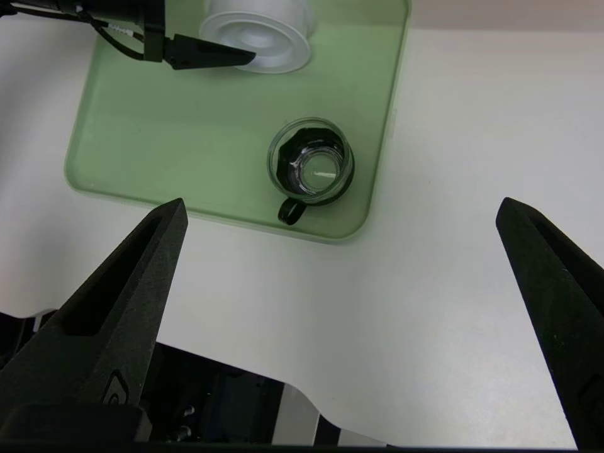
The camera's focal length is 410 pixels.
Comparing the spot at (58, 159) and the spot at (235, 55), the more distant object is the spot at (58, 159).
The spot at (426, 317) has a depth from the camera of 0.365m.
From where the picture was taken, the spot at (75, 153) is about 0.510m away.
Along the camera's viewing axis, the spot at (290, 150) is 0.391m out.
